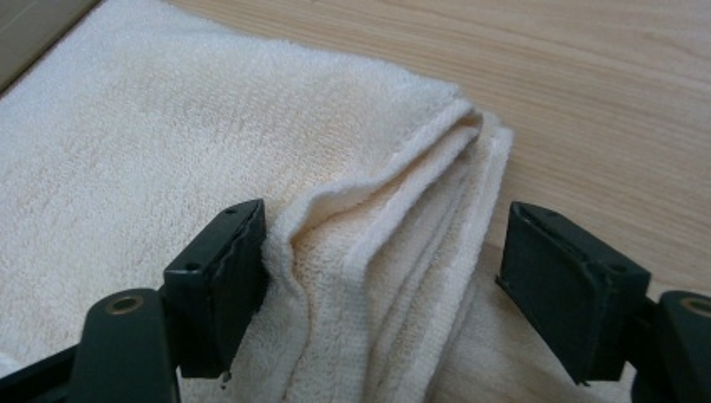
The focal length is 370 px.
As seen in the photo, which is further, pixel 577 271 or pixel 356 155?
pixel 356 155

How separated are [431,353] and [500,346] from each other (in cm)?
2.8

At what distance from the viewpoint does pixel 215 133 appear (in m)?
0.105

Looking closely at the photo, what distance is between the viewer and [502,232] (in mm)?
118

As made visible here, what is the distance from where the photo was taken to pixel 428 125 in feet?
0.282

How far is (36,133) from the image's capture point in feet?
0.335

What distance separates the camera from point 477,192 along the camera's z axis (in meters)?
0.101

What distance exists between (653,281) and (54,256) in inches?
6.36

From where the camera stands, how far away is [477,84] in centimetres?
14.7

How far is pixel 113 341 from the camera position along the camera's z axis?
0.174ft

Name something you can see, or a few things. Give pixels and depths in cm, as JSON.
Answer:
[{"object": "layered hem", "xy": [394, 252], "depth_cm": 8.8}]

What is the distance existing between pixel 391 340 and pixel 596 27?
0.494 ft

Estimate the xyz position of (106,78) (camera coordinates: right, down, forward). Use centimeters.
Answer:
(-8.0, -3.9, 11.6)

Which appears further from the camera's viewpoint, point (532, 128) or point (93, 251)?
point (532, 128)

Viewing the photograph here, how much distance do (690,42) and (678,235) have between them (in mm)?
81

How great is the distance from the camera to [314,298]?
0.073 metres

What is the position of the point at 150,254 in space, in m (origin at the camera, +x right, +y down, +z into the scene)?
(-0.049, 0.013, 0.087)

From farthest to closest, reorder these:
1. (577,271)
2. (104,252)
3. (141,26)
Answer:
(141,26)
(104,252)
(577,271)
